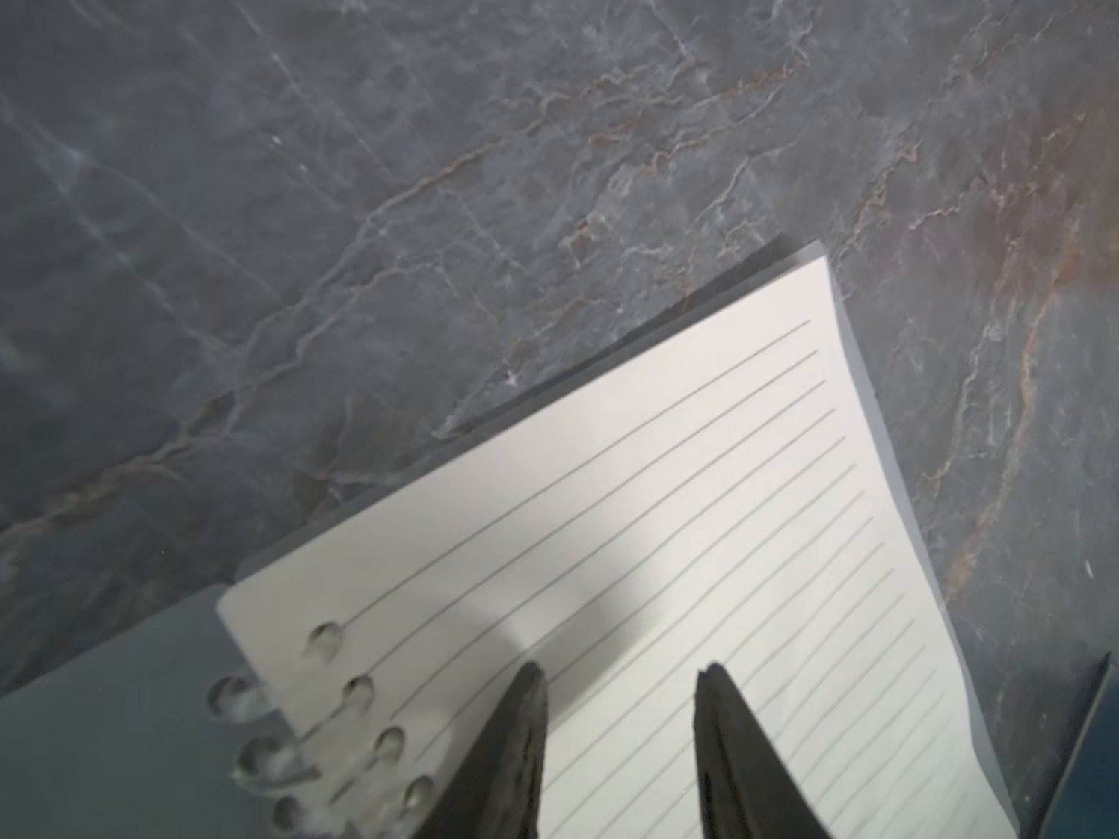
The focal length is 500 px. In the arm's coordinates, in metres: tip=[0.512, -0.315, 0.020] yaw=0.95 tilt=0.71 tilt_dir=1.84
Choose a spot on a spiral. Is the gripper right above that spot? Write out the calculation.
Spiral: pixel (300, 750)
Going straight down, the gripper lands at: (598, 656)
Offset right in the image ≈ -0.053 m
Offset up in the image ≈ -0.003 m
Image right, in the arm's axes = (cos(yaw), sin(yaw)) = (cos(0.95), sin(0.95)) = (0.582, 0.813)
Image up, in the arm's axes = (-sin(yaw), cos(yaw)) = (-0.813, 0.582)
Move = offset right · image right + offset up · image up = -0.053 · (0.582, 0.813) + (-0.003) · (-0.813, 0.582) = (-0.028, -0.045) m
New position = tip + move = (0.512, -0.315) + (-0.028, -0.045) = (0.484, -0.360) m
Length of the move = √((-0.028)² + (-0.045)²) = 0.053 m
Lined up (within 0.02 m)? 0.053 ≥ 0.02, so no
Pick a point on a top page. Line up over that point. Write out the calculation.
Top page: pixel (648, 485)
Going straight down, the gripper lands at: (598, 656)
Offset right in the image ≈ 0.013 m
Offset up in the image ≈ 0.032 m
Image right, in the arm's axes = (cos(yaw), sin(yaw)) = (cos(0.95), sin(0.95)) = (0.582, 0.813)
Image up, in the arm's axes = (-sin(yaw), cos(yaw)) = (-0.813, 0.582)
Move = offset right · image right + offset up · image up = 0.013 · (0.582, 0.813) + 0.032 · (-0.813, 0.582) = (-0.018, 0.029) m
New position = tip + move = (0.512, -0.315) + (-0.018, 0.029) = (0.494, -0.286) m
Length of the move = √((-0.018)² + 0.029²) = 0.034 m
Lined up to begin with (within 0.02 m)? 0.034 ≥ 0.02, so no
